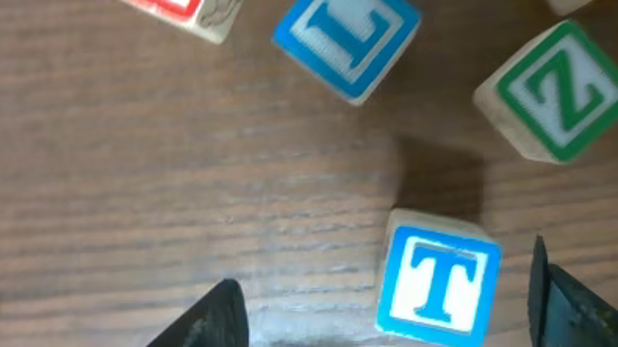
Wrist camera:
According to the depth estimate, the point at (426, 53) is 6.4 inches from the camera.
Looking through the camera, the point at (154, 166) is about 6.9 inches away.
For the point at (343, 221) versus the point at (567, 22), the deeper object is the point at (343, 221).
